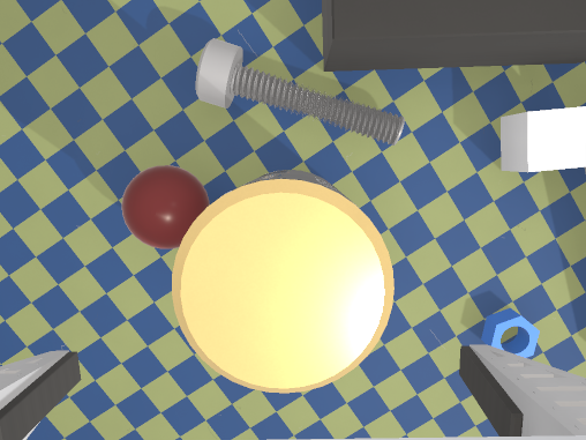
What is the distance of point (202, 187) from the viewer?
0.733 feet

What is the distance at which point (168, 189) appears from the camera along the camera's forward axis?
20.7cm

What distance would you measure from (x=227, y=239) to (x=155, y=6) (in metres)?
0.159

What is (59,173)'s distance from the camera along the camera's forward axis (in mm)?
246

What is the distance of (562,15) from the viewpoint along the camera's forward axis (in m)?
0.169

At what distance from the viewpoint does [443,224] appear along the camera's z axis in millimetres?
247

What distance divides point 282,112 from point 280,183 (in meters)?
0.112

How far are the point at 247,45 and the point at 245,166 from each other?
0.208ft

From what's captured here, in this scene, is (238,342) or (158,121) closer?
(238,342)

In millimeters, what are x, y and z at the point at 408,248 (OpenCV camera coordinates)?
(67, 17, 249)

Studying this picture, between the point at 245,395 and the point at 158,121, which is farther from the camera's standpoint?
the point at 245,395

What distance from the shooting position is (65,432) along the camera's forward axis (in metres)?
0.269

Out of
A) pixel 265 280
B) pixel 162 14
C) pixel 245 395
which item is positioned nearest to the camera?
pixel 265 280

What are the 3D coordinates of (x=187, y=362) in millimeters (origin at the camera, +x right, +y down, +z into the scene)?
(-63, 85, 261)

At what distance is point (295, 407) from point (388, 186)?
0.145m

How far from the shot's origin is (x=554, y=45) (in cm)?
19.1

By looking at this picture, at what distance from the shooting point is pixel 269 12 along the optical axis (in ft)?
0.763
